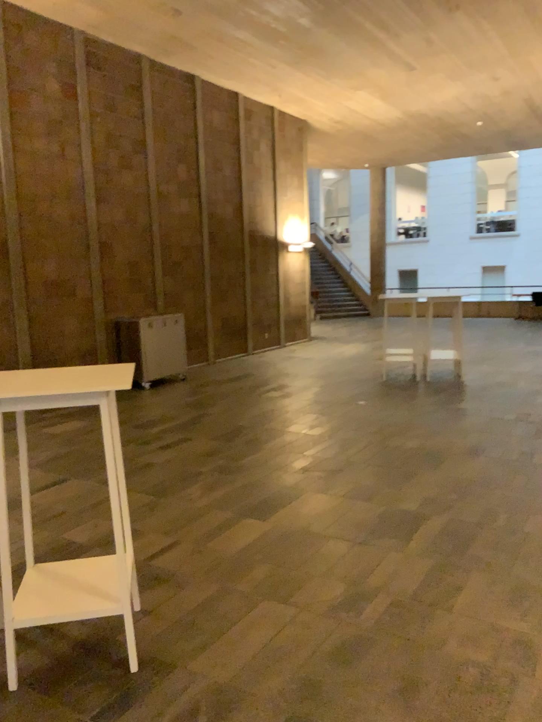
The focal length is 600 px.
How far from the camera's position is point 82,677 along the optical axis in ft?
7.86

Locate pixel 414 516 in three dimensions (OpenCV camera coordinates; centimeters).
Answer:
(90, 99, 381)

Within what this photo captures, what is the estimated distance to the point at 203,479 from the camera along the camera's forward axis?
4574 millimetres

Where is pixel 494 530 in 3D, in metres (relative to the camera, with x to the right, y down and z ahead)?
(1.31, 1.01, 3.56)

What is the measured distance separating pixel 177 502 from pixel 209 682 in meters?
1.88

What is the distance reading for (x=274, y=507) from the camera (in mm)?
4012

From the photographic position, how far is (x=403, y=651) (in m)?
2.47

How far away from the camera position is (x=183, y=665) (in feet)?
8.01

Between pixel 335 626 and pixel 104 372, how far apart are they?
4.90 ft

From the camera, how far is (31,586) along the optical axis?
252cm

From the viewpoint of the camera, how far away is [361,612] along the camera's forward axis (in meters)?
2.77

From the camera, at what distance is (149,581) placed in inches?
122

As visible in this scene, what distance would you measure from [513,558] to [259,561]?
1356 millimetres

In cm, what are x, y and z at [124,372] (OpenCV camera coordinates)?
(-59, 5, 240)

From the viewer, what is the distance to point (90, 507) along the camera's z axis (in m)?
4.08

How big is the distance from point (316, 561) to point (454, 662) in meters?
1.00
